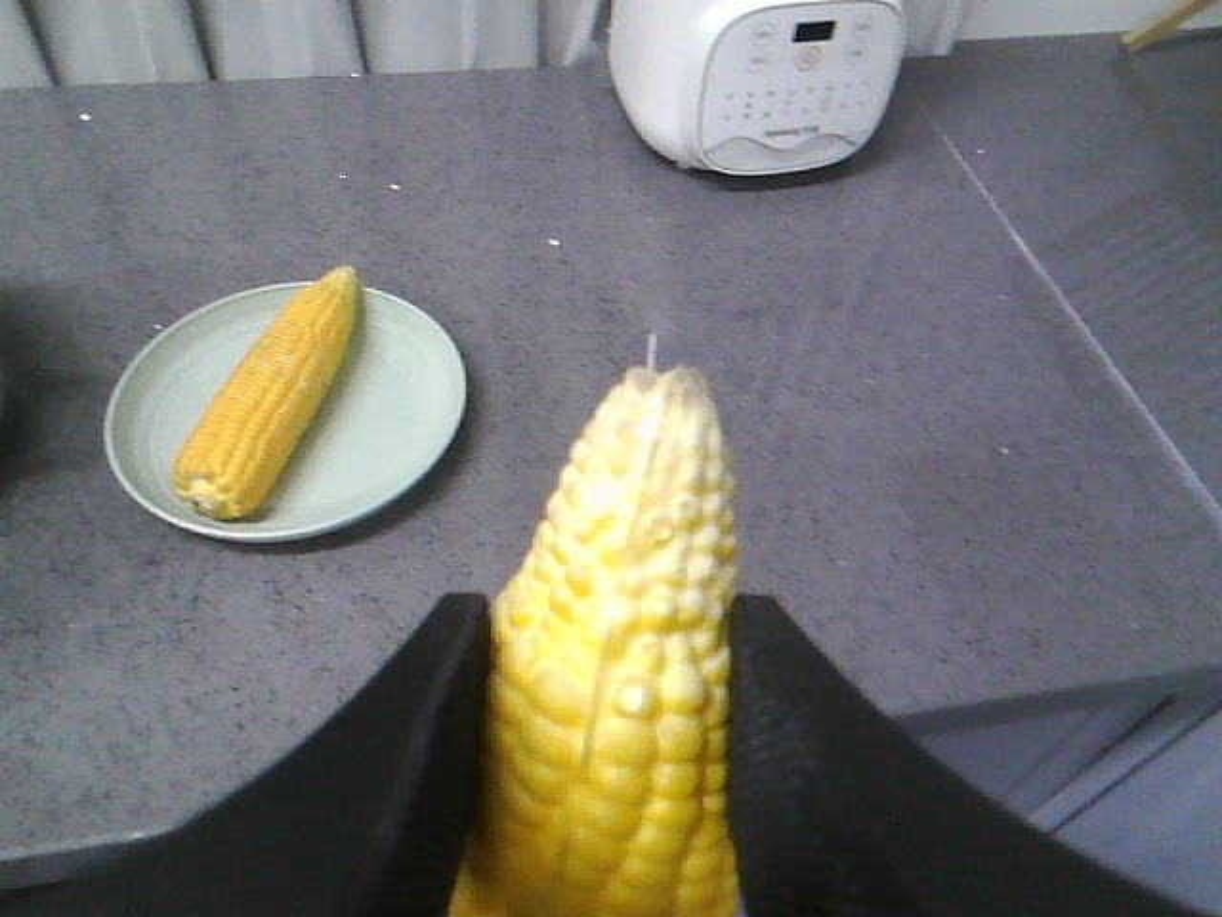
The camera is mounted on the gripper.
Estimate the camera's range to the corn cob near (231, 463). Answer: 49.4 cm
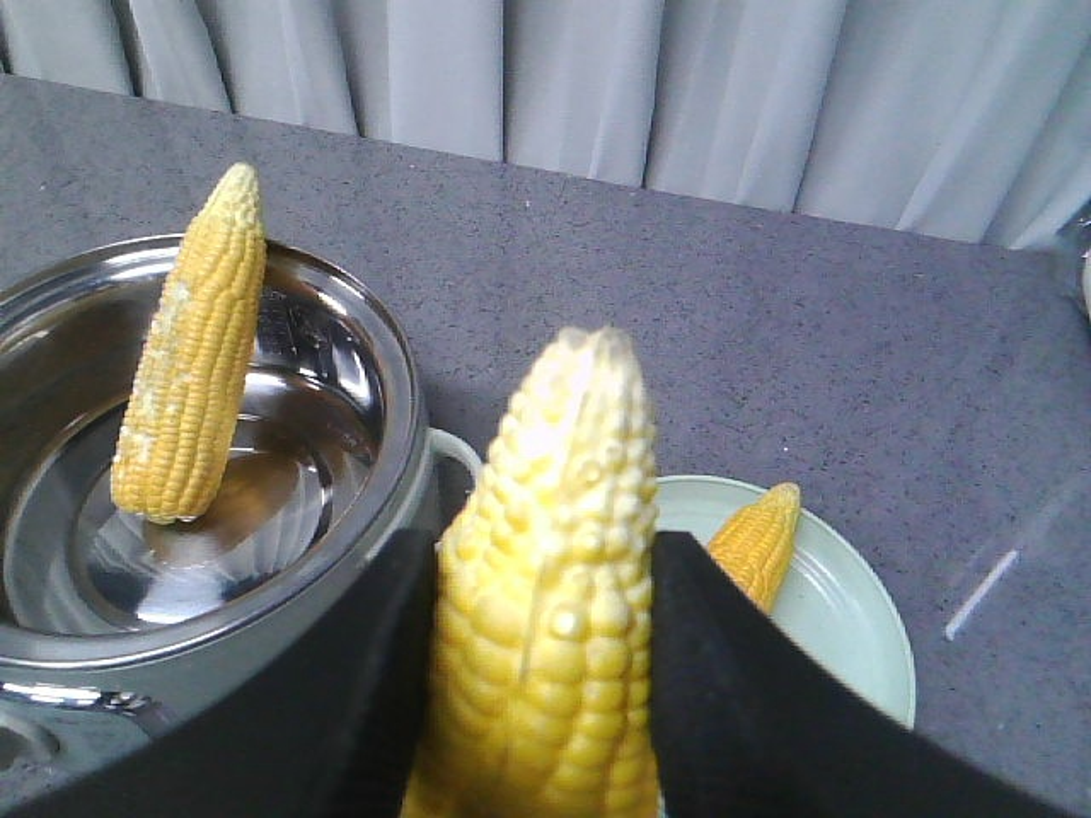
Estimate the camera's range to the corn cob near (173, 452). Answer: 41.5 cm
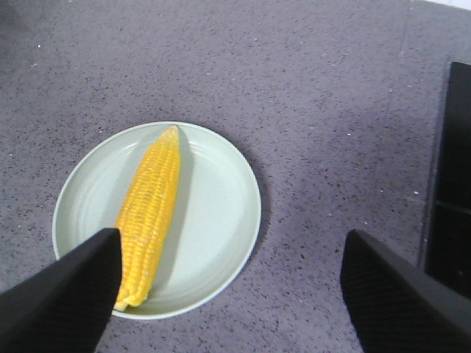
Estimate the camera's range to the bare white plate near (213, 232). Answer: 35.6 cm
